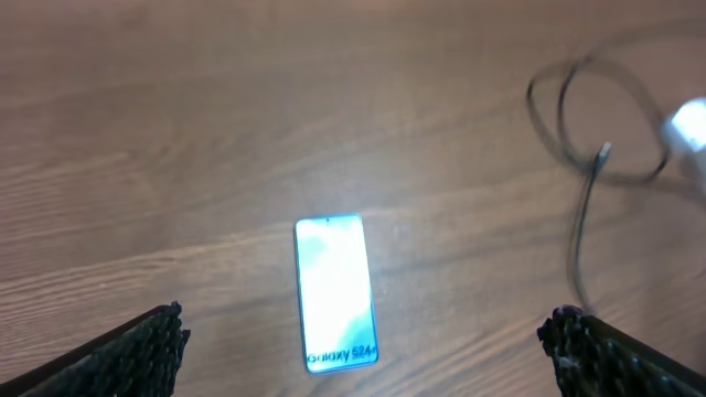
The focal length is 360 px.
[INFO] the phone measured width: 8 centimetres
[INFO] depth at the phone: 38 centimetres
[INFO] est. length of the phone: 16 centimetres
